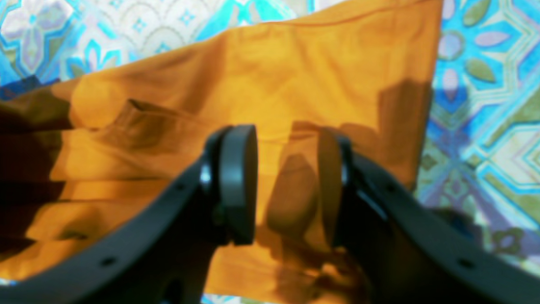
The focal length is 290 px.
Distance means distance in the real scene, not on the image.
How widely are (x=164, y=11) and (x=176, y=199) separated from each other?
0.603ft

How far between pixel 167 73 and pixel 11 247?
0.176 metres

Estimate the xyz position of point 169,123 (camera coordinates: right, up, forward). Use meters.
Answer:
(-0.061, 0.017, 0.178)

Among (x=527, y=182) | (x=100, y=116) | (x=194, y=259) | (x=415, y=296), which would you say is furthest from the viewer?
(x=100, y=116)

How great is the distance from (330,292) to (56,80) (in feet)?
0.849

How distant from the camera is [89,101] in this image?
0.200 metres

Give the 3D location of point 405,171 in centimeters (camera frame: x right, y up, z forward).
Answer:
(7.2, -1.0, 14.9)

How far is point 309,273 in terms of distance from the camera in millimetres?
158

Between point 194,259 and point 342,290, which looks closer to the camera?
point 194,259

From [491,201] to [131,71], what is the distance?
0.230m

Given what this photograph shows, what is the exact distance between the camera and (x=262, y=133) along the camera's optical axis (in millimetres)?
175

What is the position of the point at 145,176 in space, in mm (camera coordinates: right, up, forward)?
(-80, -16, 188)

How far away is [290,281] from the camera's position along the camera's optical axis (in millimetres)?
159

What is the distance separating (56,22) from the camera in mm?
240

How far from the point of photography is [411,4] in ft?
0.471

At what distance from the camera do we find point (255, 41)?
0.559 feet

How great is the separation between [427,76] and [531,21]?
0.071 meters

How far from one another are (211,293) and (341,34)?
0.169 metres

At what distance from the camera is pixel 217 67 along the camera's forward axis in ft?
0.585

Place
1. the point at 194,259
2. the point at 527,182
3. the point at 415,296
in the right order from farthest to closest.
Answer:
the point at 527,182, the point at 194,259, the point at 415,296

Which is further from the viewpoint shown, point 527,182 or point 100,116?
point 100,116

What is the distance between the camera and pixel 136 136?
0.174 meters
